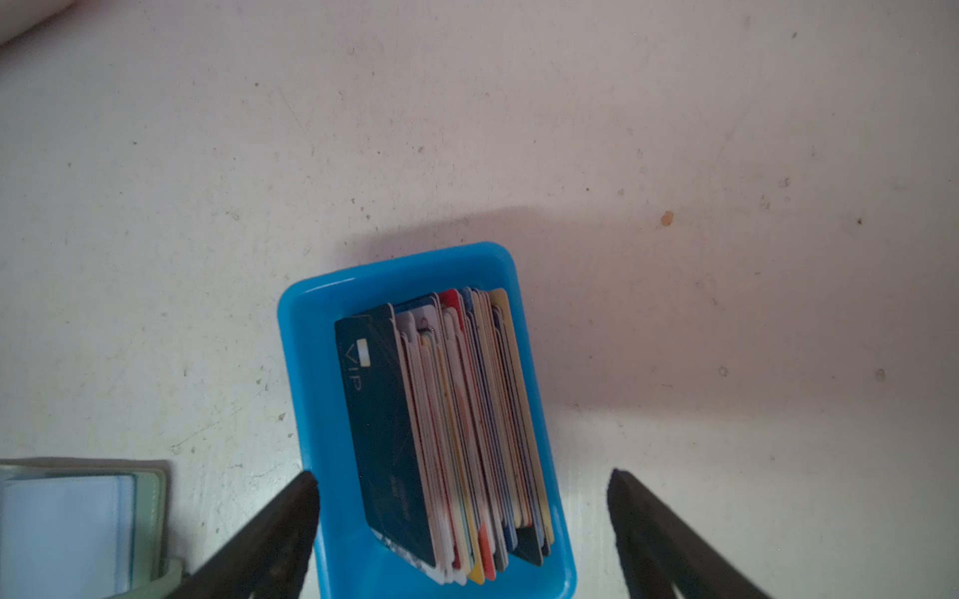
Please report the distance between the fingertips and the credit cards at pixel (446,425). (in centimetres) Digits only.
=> 3.1
